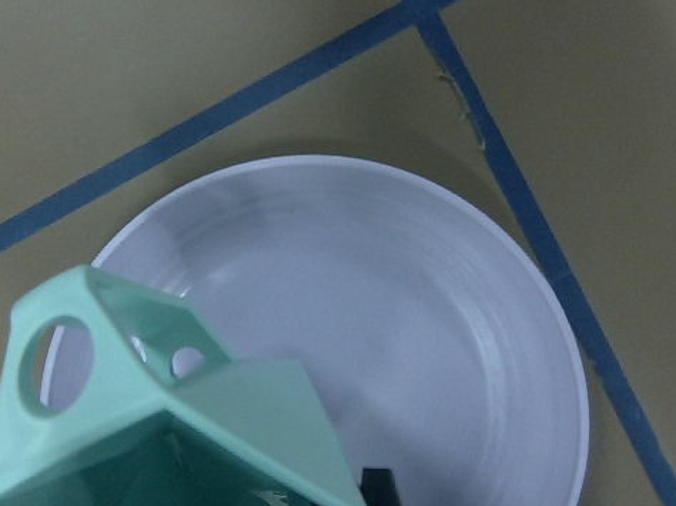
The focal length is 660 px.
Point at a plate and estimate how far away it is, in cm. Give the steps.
Pixel: (342, 264)
Edge pixels: (212, 173), (579, 489)
Size in the image = √((579 - 212)² + (489 - 173)²) = 484 px
Real size ≈ 17.5 cm
Distance = focal length · real size / size in the image = 660 · 17.5 / 484 = 23.9 cm
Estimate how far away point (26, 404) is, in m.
0.146
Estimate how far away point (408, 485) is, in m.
0.265
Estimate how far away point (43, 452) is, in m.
0.137
